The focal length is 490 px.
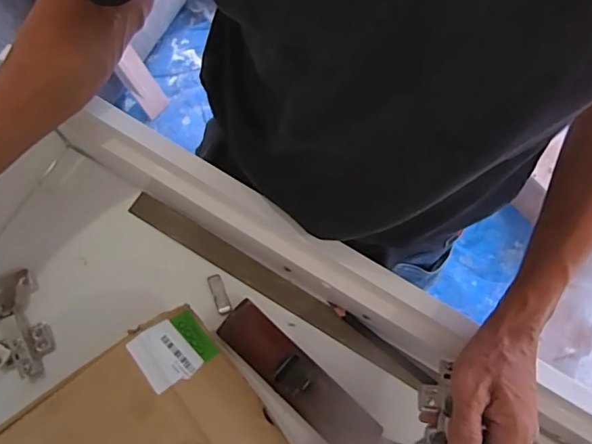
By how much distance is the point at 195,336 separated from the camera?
0.447 m

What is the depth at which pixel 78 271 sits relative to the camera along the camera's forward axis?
0.539m

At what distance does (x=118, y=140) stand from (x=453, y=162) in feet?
1.118

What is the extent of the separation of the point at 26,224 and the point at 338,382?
39.3 cm

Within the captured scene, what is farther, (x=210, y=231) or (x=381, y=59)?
(x=210, y=231)

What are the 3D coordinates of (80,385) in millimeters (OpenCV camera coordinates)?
(-182, 138, 405)

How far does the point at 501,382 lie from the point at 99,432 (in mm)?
321

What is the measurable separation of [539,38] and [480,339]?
0.264m

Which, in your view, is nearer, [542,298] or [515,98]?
[515,98]

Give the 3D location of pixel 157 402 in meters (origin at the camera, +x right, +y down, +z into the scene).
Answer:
(-0.115, 0.151, 0.403)

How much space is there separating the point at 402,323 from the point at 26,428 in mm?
342

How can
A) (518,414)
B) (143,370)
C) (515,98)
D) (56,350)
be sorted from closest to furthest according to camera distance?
(515,98)
(518,414)
(143,370)
(56,350)

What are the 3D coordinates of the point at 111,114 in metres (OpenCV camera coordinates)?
(-0.177, -0.104, 0.461)

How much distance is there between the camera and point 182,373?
16.22 inches

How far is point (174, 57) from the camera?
1.502m

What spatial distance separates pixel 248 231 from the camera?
0.469 m

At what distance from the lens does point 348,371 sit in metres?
0.534

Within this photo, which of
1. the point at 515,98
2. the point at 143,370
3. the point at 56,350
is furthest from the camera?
the point at 56,350

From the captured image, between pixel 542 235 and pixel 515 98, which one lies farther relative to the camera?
pixel 542 235

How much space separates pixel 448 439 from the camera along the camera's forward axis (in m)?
0.370

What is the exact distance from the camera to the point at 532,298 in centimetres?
38.2

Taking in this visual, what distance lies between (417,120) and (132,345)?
295 mm

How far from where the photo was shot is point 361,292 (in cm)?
45.7
